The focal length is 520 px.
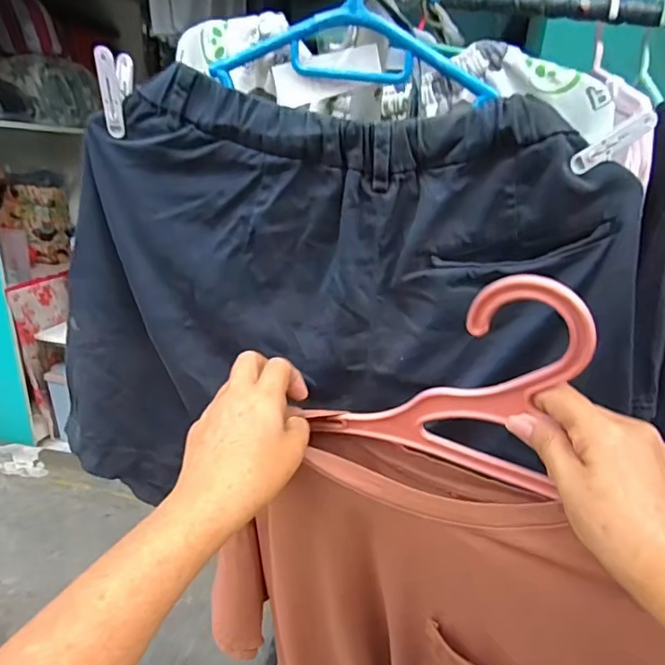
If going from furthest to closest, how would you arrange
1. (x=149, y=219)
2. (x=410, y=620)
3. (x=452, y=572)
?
(x=149, y=219) → (x=410, y=620) → (x=452, y=572)

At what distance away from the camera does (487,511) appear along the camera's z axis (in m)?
0.318

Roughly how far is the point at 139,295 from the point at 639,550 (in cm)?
40.4

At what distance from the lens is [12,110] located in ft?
7.145

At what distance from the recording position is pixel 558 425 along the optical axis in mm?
279

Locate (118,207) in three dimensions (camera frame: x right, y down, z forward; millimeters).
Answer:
(-168, -94, 443)

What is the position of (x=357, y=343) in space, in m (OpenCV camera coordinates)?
(0.021, 0.013, 0.425)

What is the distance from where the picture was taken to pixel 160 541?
26.7cm

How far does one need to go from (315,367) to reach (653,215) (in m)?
0.360

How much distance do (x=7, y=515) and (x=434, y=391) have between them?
212.3cm

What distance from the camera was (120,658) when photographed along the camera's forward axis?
233 millimetres

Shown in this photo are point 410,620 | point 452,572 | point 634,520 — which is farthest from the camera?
point 410,620

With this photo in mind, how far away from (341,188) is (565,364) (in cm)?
20.7

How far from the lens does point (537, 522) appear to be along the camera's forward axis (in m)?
0.301

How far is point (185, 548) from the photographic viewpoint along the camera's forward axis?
266mm

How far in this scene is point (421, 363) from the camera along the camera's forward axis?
0.412m

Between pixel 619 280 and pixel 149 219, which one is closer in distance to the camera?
pixel 619 280

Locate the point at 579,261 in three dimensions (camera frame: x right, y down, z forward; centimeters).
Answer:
(17.4, -4.6, 37.0)

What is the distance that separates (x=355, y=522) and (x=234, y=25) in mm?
457

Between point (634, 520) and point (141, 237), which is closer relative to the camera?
point (634, 520)

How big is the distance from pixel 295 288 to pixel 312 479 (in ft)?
0.516

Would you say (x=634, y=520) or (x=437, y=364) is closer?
(x=634, y=520)

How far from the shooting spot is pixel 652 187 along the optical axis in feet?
1.687
